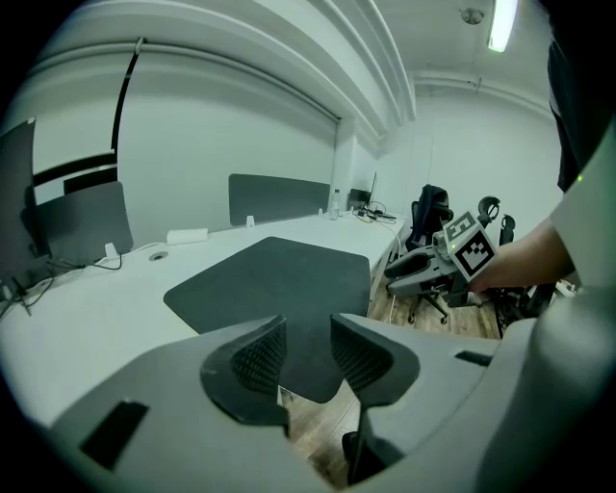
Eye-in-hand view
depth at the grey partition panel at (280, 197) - 797 millimetres
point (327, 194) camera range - 1153 millimetres
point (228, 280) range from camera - 305 millimetres
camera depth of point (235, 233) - 602 millimetres
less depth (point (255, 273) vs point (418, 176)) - point (255, 273)
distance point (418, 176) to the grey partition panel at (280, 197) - 2200 millimetres
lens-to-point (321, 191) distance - 1073 millimetres
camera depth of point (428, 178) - 1702 millimetres
